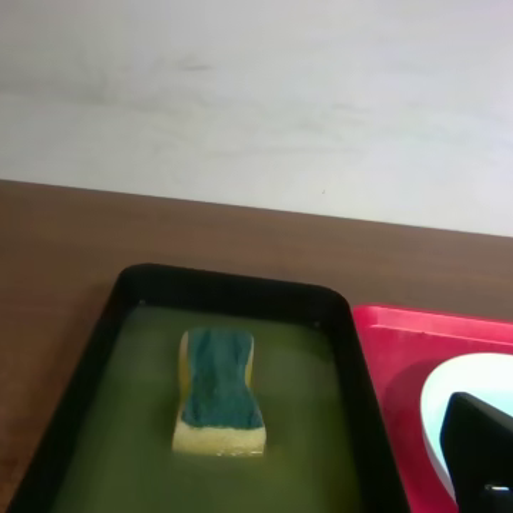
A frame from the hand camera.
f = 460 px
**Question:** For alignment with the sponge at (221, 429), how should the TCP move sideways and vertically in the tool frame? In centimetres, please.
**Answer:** 0.2 centimetres right and 13.9 centimetres down.

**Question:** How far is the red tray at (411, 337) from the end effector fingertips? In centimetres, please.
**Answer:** That's about 35.9 centimetres.

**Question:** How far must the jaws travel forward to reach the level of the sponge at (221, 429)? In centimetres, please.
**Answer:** Approximately 13.0 centimetres.

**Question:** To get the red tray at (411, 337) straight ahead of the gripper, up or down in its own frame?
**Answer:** Shift down.

